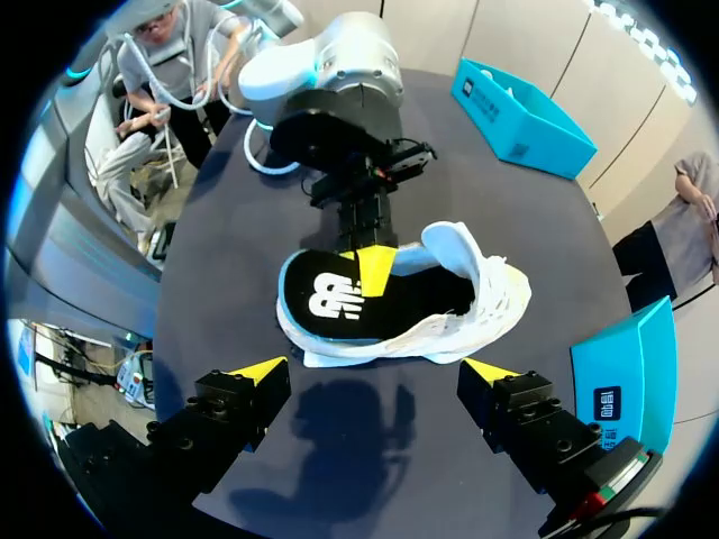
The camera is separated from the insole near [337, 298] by 16.8 cm.
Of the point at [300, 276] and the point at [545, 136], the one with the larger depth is the point at [545, 136].
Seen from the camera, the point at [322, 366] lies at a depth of 24.5 cm.
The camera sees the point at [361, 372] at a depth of 24.8 cm.
